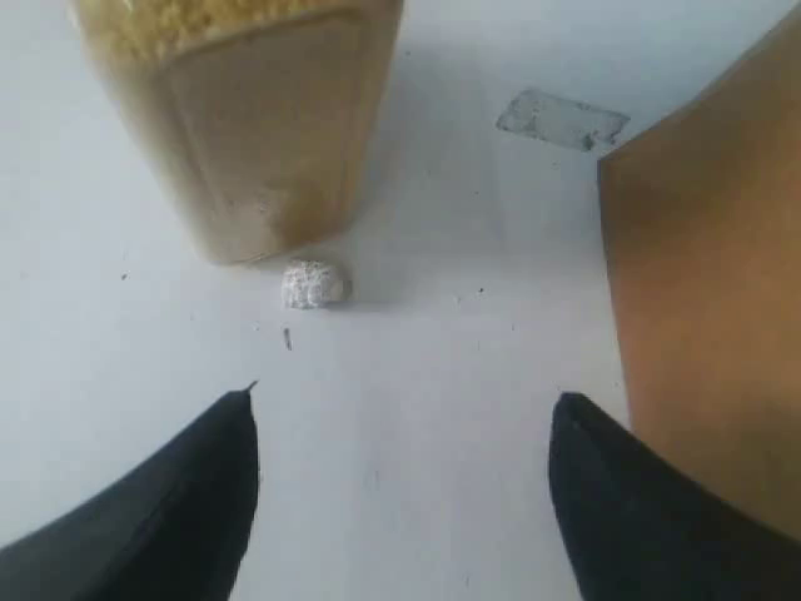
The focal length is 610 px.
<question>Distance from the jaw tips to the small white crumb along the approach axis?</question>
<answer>roughly 3.5 in</answer>
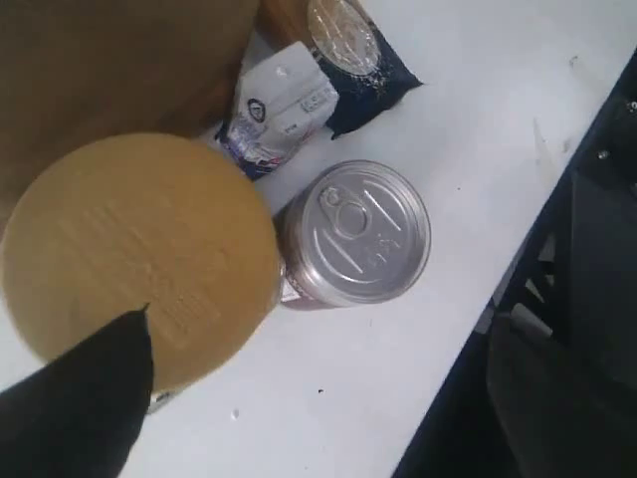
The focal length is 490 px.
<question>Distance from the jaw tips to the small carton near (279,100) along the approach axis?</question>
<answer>roughly 6.7 in</answer>
